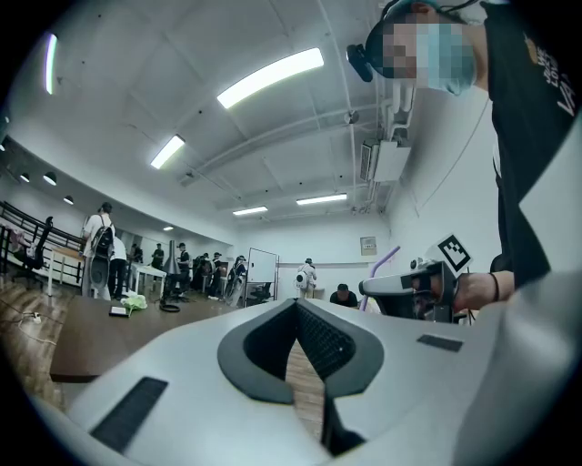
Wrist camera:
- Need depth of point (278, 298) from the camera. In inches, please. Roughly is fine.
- That's 172 inches.
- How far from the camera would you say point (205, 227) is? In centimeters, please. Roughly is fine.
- Close to 451 centimeters.
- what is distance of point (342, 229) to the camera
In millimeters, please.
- Roughly 4249 millimeters from the viewpoint.
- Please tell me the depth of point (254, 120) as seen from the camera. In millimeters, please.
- 2068 millimeters or so.
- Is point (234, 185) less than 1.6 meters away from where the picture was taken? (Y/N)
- N.
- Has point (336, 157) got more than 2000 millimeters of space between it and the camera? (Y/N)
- Y.
